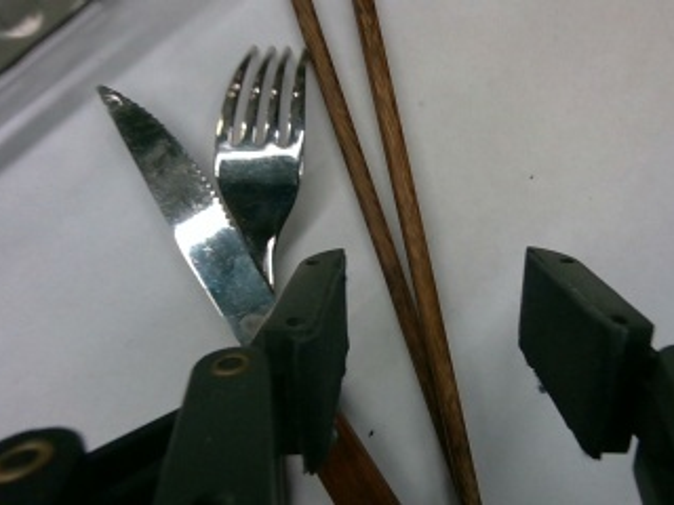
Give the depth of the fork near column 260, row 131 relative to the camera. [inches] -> 5.1 inches
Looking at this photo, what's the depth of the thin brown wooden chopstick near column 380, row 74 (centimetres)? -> 14.4 centimetres
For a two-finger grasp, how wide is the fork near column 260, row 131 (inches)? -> 0.9 inches
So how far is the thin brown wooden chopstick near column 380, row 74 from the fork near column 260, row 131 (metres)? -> 0.042 metres
